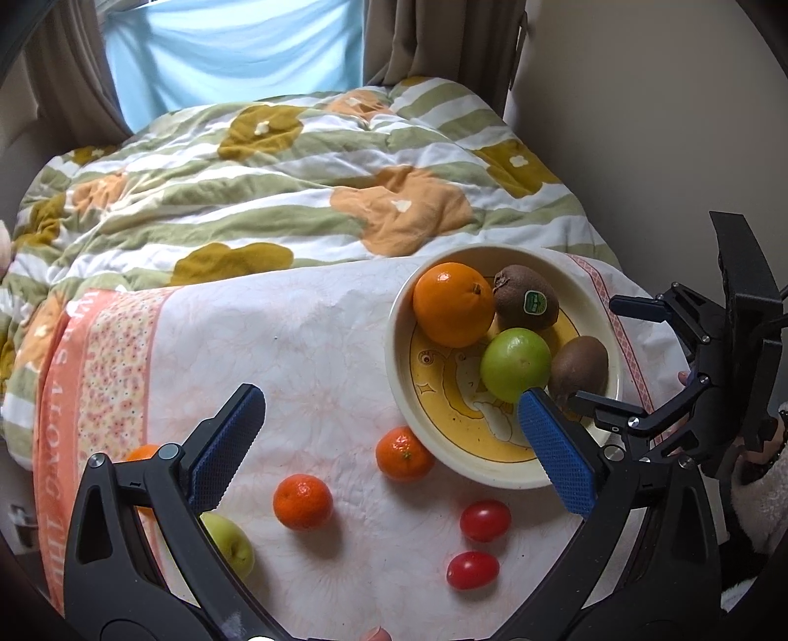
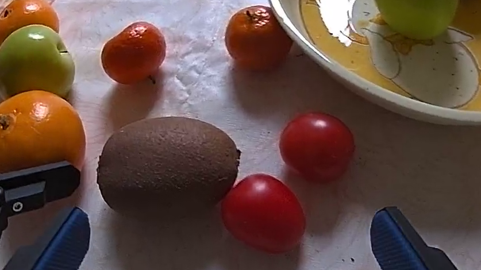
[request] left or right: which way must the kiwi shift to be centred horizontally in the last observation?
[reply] Right
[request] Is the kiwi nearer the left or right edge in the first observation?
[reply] Right
